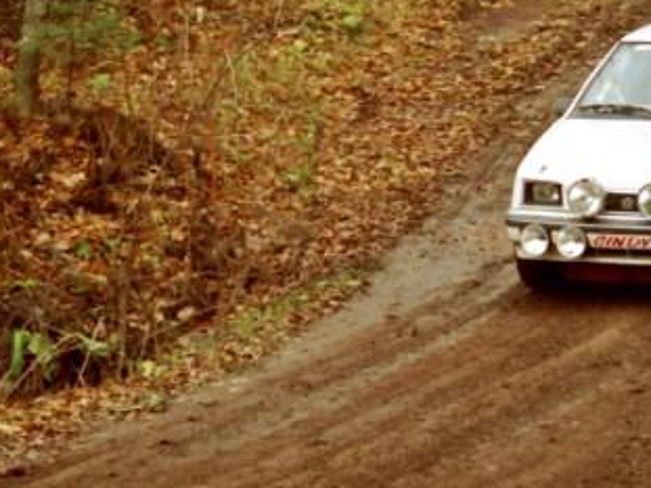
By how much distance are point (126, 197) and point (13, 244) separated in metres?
1.33

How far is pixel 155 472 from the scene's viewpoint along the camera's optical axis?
31.7 ft

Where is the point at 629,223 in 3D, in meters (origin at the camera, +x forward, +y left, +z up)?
(11.23, -1.99, 0.13)

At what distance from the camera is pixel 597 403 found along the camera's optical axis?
10.0 meters

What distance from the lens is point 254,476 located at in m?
9.42

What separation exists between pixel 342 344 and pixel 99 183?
11.0 feet

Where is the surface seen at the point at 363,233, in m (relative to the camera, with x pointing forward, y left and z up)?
(14.26, -0.31, 0.09)

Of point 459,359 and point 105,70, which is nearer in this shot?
point 459,359

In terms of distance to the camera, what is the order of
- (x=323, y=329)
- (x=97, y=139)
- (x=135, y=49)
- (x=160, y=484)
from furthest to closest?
(x=135, y=49) > (x=97, y=139) > (x=323, y=329) > (x=160, y=484)

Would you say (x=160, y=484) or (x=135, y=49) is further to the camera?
(x=135, y=49)

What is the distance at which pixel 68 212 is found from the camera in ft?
45.7

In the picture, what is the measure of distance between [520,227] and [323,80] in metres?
6.70

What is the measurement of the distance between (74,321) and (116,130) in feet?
8.80

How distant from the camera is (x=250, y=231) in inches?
564

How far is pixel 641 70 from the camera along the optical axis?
41.1 ft

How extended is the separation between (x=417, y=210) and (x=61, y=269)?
3157 millimetres

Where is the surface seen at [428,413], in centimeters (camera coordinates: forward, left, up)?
(1012, -60, -99)

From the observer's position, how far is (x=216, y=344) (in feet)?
39.9

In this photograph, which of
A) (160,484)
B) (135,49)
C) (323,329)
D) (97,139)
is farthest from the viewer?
(135,49)

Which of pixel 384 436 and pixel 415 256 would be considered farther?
pixel 415 256

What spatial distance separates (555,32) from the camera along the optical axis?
19437mm

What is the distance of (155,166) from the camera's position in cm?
1481

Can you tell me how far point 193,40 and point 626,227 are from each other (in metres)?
8.22
